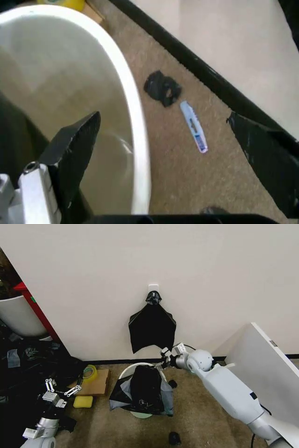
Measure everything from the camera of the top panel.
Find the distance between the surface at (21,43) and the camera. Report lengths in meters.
Around 0.179 meters
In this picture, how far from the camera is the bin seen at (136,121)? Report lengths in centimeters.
Around 10.7 centimeters
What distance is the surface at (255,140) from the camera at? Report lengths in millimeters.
Around 93 millimeters
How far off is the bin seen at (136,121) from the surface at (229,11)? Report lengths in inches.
Around 9.2 inches
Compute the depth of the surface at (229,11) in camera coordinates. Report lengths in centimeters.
Around 24.3 centimeters
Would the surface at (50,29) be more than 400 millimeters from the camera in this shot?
No
